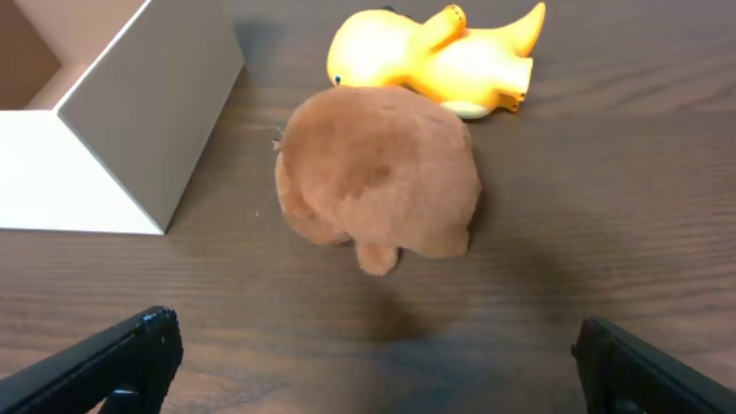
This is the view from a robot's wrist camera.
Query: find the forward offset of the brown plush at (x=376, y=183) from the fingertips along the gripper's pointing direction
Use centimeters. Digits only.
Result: 10.2
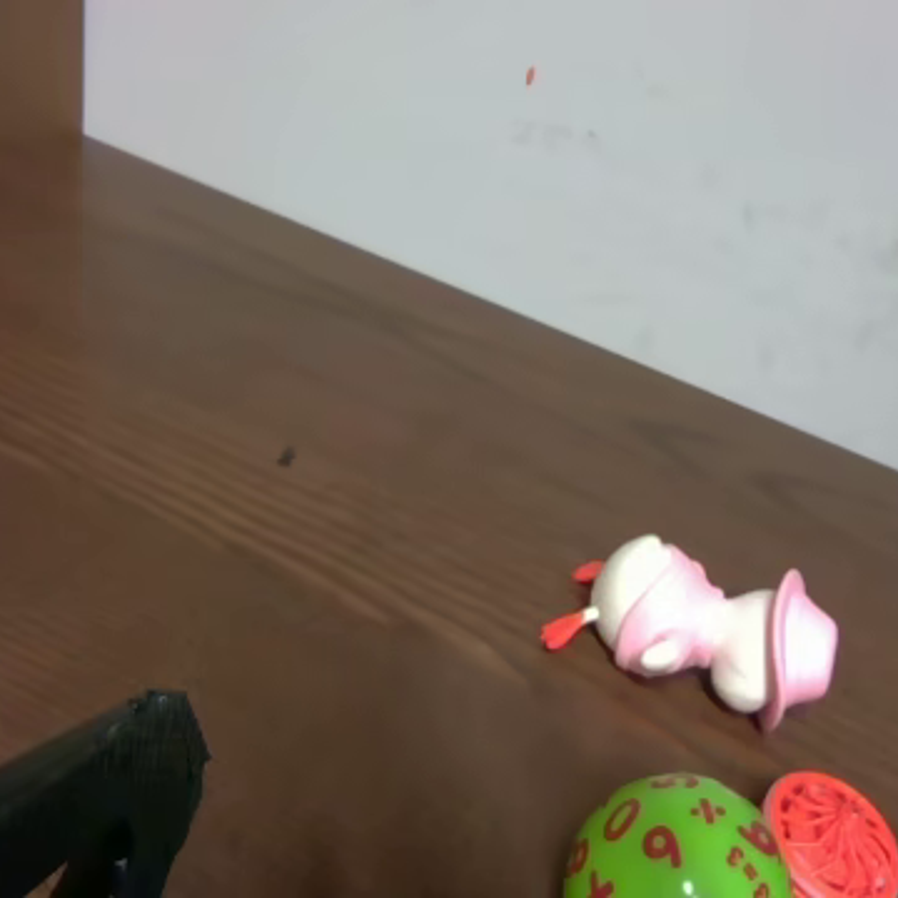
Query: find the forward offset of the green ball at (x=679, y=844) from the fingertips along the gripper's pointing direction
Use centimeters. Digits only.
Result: 7.7
